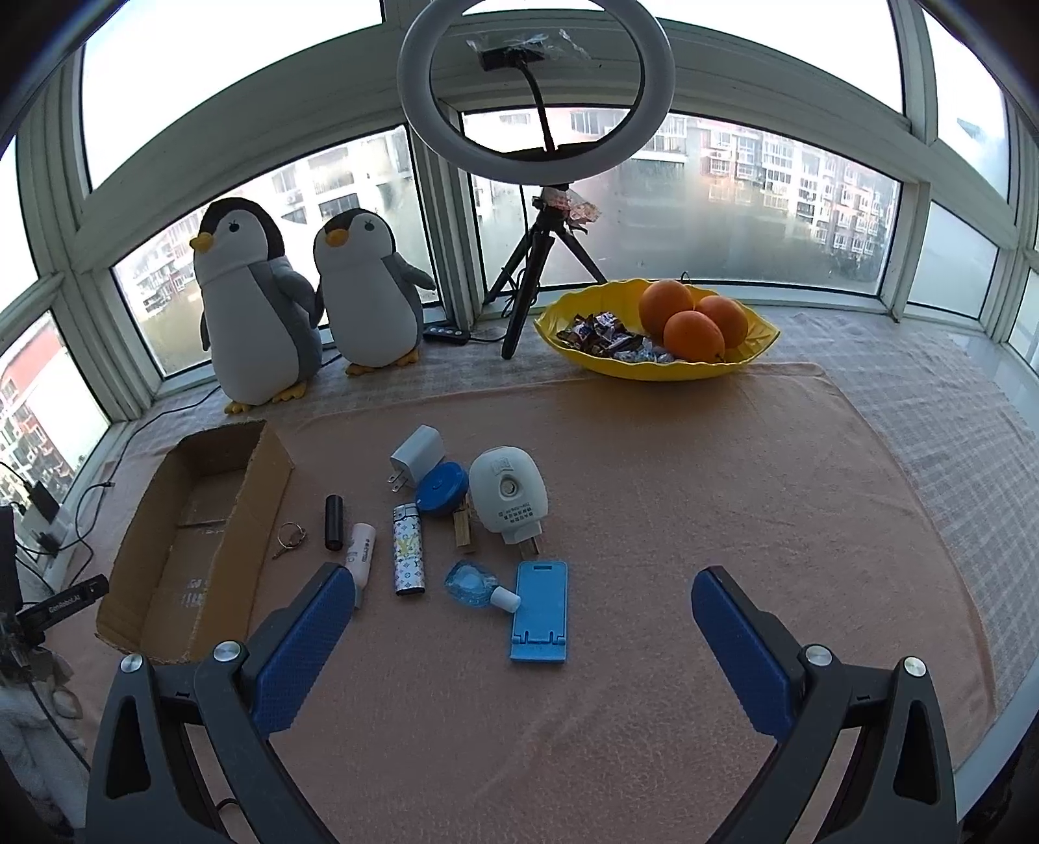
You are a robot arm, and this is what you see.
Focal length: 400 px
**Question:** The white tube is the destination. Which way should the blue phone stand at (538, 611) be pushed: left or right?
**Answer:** Left

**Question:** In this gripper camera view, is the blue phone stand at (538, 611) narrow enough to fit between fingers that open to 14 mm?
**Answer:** No

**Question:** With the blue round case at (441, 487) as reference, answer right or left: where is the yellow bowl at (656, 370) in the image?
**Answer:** Right

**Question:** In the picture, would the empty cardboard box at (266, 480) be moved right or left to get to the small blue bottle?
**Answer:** Right

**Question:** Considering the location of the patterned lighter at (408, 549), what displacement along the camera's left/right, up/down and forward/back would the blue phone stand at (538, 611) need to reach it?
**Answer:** Left 99 mm; up 33 mm; forward 38 mm

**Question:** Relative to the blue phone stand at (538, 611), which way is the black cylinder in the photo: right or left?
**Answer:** Left

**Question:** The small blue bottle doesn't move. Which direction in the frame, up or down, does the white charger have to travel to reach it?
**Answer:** Down

